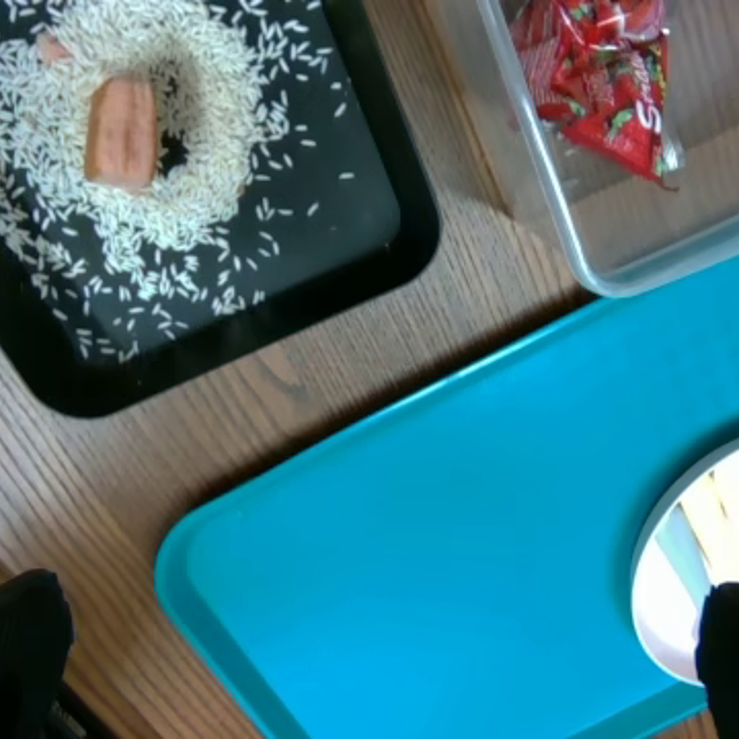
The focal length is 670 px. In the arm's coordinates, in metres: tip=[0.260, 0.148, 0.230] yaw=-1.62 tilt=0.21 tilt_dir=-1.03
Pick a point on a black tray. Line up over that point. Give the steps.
Black tray: at (335, 276)
Where the gripper would land: (299, 277)
Error right in the picture ~ 0.017 m
Error up in the picture ~ 0.001 m
Picture right, in the arm's axes = (cos(yaw), sin(yaw)) = (cos(-1.62), sin(-1.62)) = (-0.049, -0.999)
Picture up, in the arm's axes = (-sin(yaw), cos(yaw)) = (0.999, -0.049)
Move = error right * picture right + error up * picture up = 0.017 * (-0.049, -0.999) + 0.001 * (0.999, -0.049) = (0.000, -0.017) m
New position = tip + move = (0.260, 0.148) + (0.000, -0.017) = (0.260, 0.131) m
Length of the move = sqrt(0.000**2 + (-0.017)**2) = 0.017 m
Lined up before the move (within 0.02 m)? 0.017 < 0.02, so yes
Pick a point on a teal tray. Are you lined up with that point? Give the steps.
Teal tray: at (395, 586)
Where the gripper would land: (299, 277)
Error right in the picture ~ 0.049 m
Error up in the picture ~ -0.181 m
Picture right, in the arm's axes = (cos(yaw), sin(yaw)) = (cos(-1.62), sin(-1.62)) = (-0.049, -0.999)
Picture up, in the arm's axes = (-sin(yaw), cos(yaw)) = (0.999, -0.049)
Move = error right * picture right + error up * picture up = 0.049 * (-0.049, -0.999) + (-0.181) * (0.999, -0.049) = (-0.183, -0.040) m
New position = tip + move = (0.260, 0.148) + (-0.183, -0.040) = (0.077, 0.108) m
Length of the move = sqrt((-0.183)**2 + (-0.040)**2) = 0.187 m
Lined up (within 0.02 m)? 0.187 >= 0.02, so no
